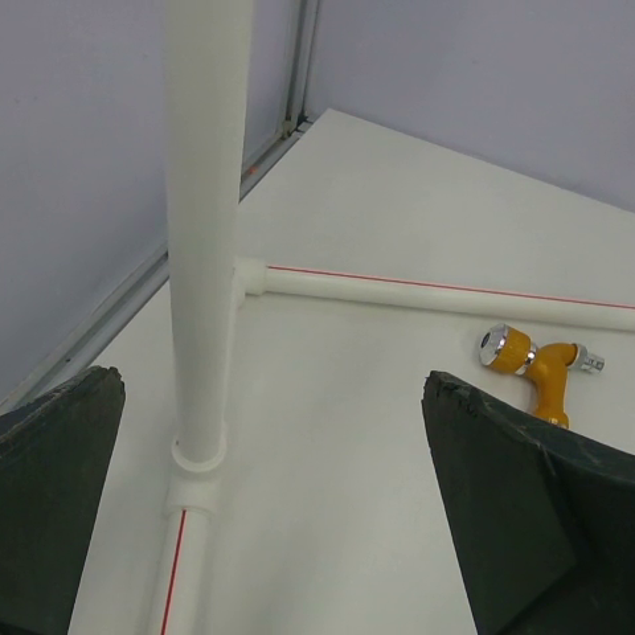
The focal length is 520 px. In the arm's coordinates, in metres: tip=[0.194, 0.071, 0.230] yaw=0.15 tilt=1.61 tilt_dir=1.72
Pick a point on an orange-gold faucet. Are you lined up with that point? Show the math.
Orange-gold faucet: pixel (507, 349)
Going straight down, the gripper lands at: (235, 591)
Error right in the image ≈ 0.211 m
Error up in the image ≈ 0.176 m
Image right, in the arm's axes = (cos(yaw), sin(yaw)) = (cos(0.15), sin(0.15)) = (0.989, 0.149)
Image up, in the arm's axes = (-sin(yaw), cos(yaw)) = (-0.149, 0.989)
Move = error right * image right + error up * image up = 0.211 * (0.989, 0.149) + 0.176 * (-0.149, 0.989) = (0.182, 0.206) m
Target = tip + move = (0.194, 0.071) + (0.182, 0.206) = (0.376, 0.277) m
Distance to move = sqrt(0.182^2 + 0.206^2) = 0.275 m
Lined up (within 0.02 m)? 0.275 >= 0.02, so no
